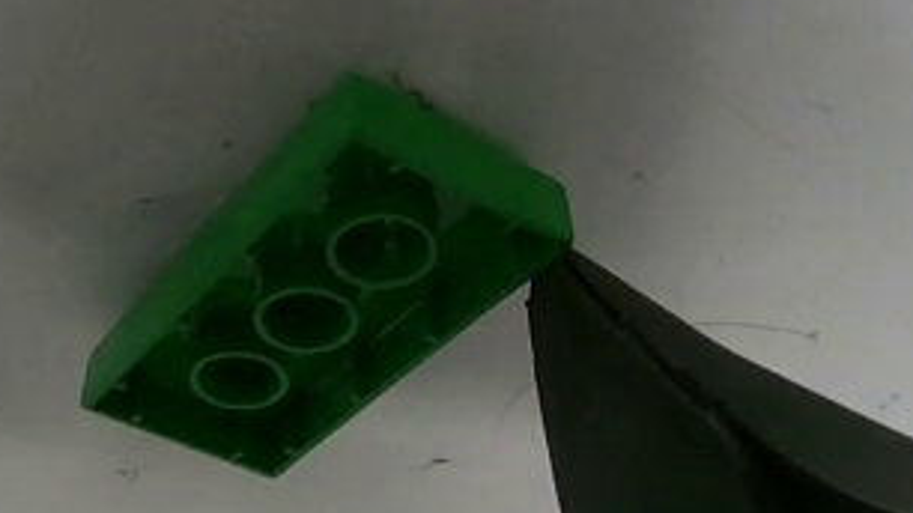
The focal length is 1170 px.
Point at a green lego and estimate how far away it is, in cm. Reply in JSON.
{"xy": [392, 222], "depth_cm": 13.7}
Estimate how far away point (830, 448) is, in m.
0.083
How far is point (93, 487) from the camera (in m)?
0.200
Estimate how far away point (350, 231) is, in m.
0.139
